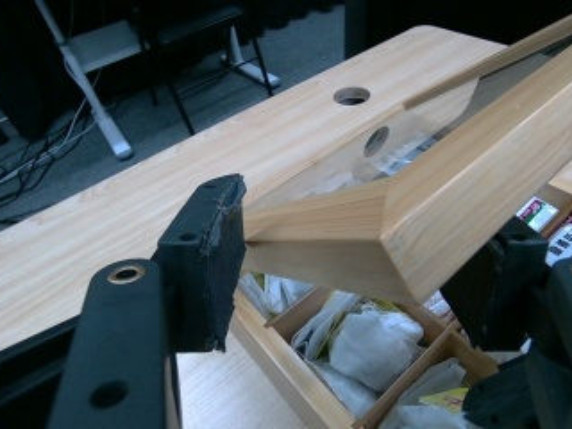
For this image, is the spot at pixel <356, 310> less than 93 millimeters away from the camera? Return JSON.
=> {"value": false}
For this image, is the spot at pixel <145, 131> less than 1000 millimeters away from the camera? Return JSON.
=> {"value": false}
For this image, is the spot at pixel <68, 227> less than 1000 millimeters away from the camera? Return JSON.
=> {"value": true}
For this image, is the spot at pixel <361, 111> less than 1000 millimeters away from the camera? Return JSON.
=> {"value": true}
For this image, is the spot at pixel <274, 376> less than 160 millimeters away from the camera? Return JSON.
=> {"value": false}
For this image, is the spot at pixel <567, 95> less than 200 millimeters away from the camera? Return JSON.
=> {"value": true}
